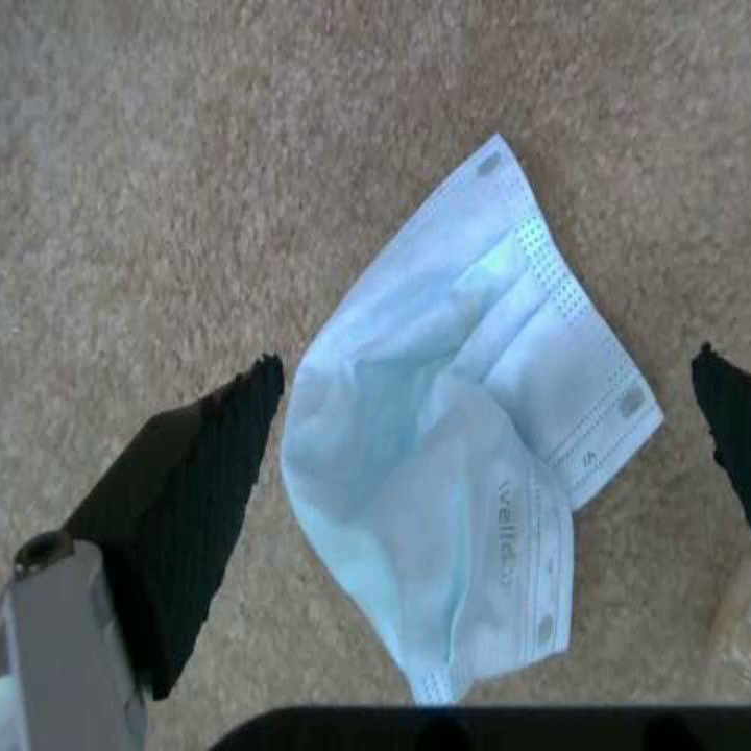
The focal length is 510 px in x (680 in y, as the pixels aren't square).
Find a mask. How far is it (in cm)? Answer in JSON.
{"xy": [467, 403], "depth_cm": 15.4}
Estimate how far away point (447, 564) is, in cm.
14.2
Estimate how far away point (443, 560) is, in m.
0.14
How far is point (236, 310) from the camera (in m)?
0.19
